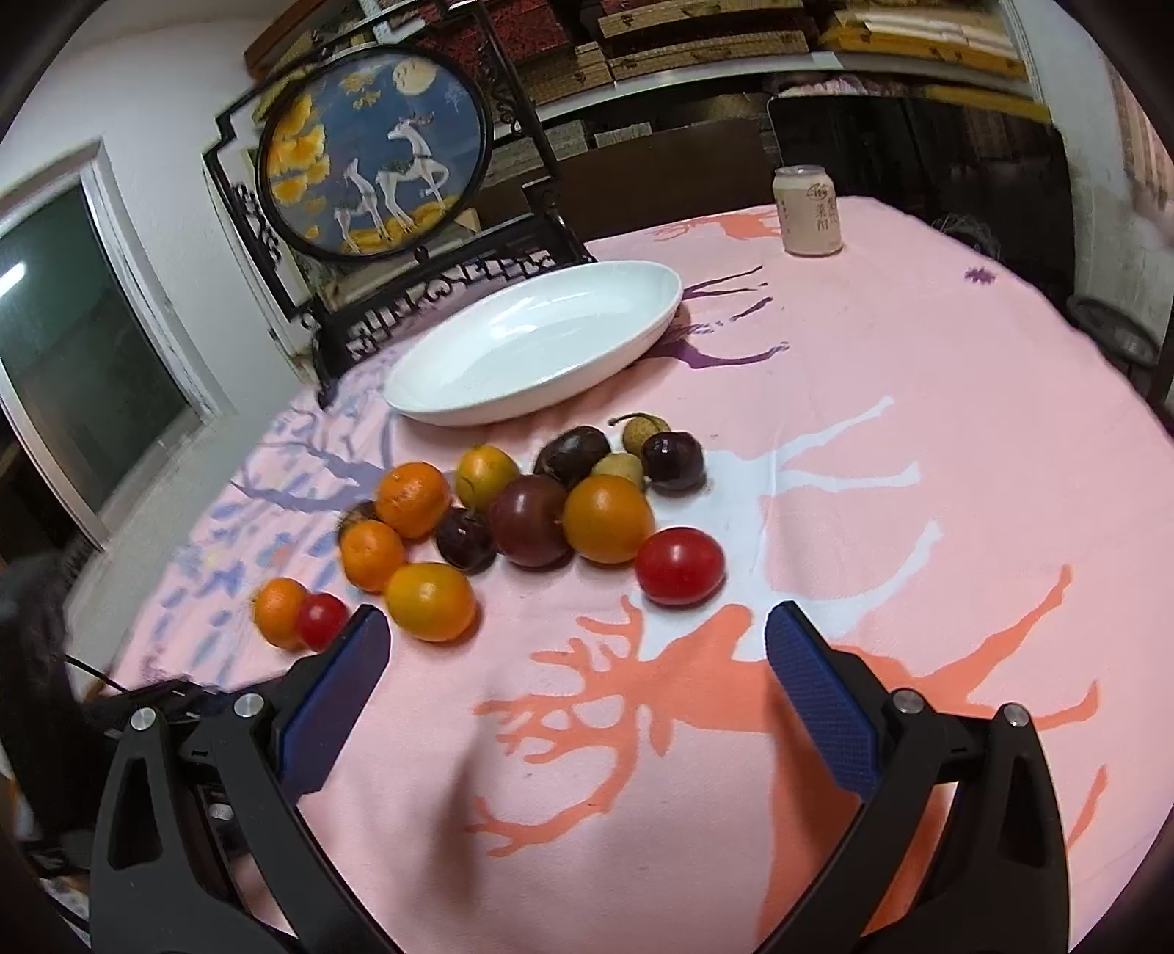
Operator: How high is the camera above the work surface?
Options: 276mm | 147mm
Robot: 147mm
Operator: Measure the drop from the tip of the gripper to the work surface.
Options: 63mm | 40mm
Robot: 40mm
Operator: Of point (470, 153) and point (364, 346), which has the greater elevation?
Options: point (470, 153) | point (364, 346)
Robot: point (470, 153)
